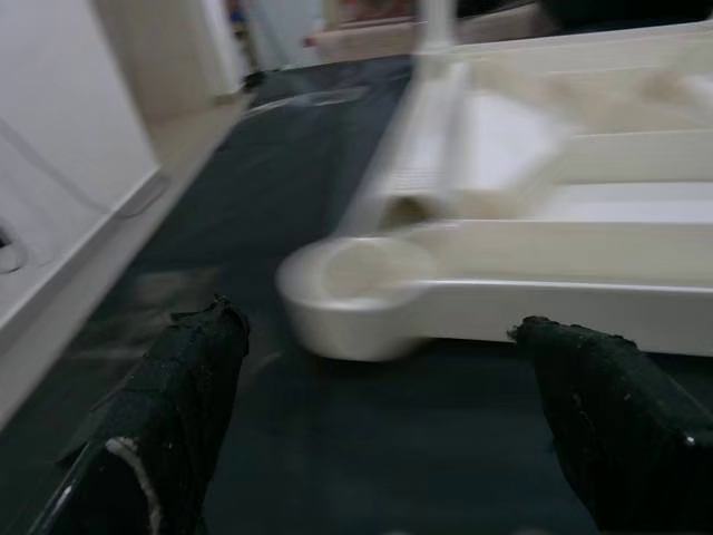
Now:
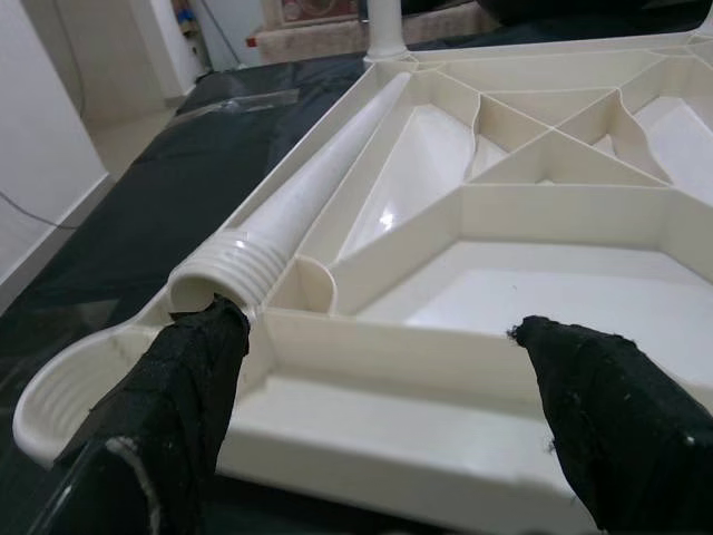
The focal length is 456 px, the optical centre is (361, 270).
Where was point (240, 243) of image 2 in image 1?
moved
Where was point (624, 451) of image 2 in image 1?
on the gripper
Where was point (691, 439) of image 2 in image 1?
on the gripper
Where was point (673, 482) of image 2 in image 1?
on the gripper
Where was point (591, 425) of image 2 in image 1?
on the gripper
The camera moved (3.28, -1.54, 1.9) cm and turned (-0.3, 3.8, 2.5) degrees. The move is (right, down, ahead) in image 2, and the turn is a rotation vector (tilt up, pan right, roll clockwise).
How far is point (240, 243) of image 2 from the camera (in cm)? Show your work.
Match in image 1: it moved, so can't triangulate
Depth ≈ 18.3 cm
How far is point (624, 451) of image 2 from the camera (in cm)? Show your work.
Match in image 1: it moves with the camera, so can't triangulate
Depth ≈ 6.7 cm
